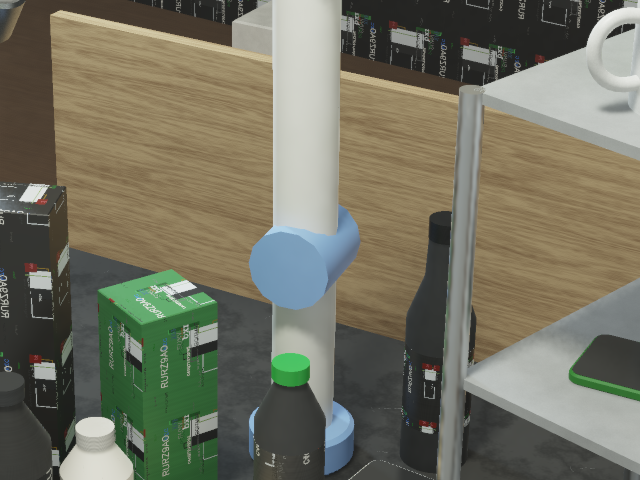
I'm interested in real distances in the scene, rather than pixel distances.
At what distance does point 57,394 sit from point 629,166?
0.633 m

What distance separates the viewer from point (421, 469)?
161.4 cm

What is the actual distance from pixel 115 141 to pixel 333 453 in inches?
24.89

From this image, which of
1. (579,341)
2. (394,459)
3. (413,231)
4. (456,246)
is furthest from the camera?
(413,231)

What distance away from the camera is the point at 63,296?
4.806ft

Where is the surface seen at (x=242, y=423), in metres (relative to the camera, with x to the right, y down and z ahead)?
(-0.070, 0.167, 1.680)

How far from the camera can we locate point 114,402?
151.2cm

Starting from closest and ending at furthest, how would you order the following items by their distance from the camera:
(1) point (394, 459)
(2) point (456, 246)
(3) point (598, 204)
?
(2) point (456, 246)
(1) point (394, 459)
(3) point (598, 204)

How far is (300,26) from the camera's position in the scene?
1439mm

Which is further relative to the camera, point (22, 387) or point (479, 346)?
point (479, 346)

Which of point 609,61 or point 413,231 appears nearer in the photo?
point 609,61

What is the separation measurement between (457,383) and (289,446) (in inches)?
7.48

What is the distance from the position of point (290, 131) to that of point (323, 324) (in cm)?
17.8

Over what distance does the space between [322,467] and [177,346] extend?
15.0 cm

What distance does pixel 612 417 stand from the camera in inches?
49.96

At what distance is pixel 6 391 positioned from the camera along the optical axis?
1373mm

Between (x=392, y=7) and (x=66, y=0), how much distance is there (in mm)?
1022

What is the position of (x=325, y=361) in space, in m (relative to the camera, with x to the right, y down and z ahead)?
(0.005, 0.103, 1.576)

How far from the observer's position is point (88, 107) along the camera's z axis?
2099mm

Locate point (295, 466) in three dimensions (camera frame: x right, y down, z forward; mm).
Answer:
(-19, 178, 1452)

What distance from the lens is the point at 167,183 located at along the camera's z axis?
2084mm

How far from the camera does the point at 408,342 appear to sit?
62.12 inches

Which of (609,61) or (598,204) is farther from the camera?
(598,204)
